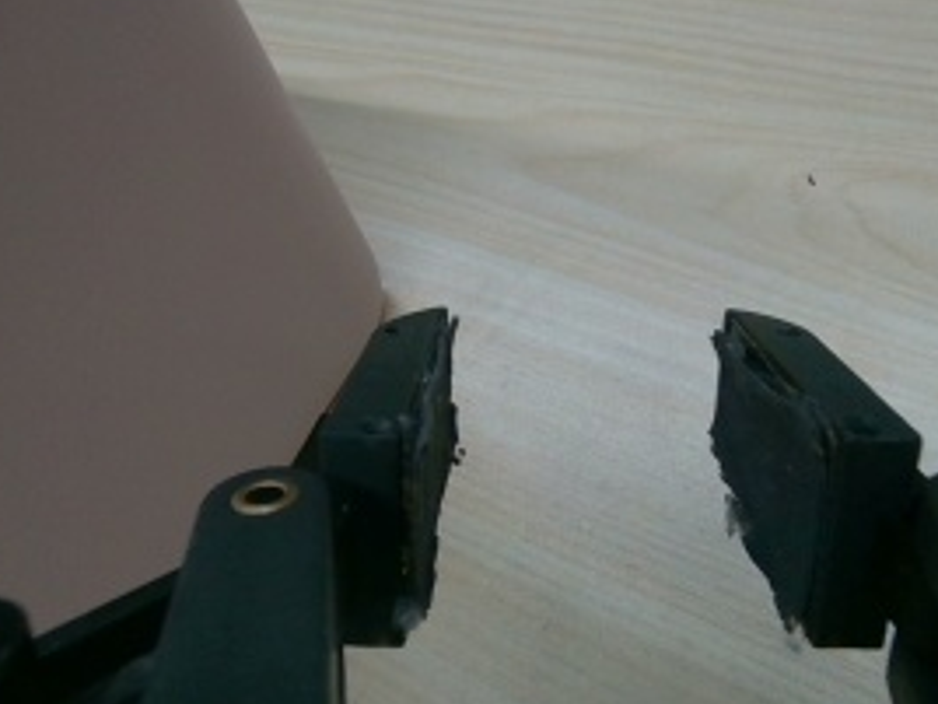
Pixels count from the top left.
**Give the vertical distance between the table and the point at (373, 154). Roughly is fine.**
0 cm

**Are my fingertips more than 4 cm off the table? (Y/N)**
Y

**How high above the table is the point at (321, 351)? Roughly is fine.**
2 cm

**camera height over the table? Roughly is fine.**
15 cm

